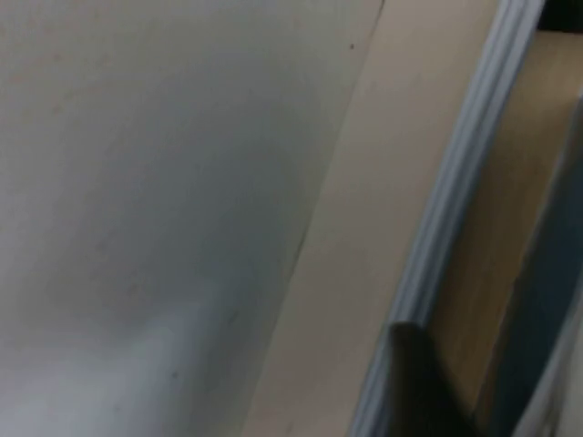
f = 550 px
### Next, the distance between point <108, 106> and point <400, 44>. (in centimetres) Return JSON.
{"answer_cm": 10.1}

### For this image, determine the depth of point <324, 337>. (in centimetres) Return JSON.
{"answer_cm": 16.2}

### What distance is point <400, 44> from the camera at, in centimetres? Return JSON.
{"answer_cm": 16.2}

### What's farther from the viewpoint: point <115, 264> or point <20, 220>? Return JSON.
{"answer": "point <115, 264>"}

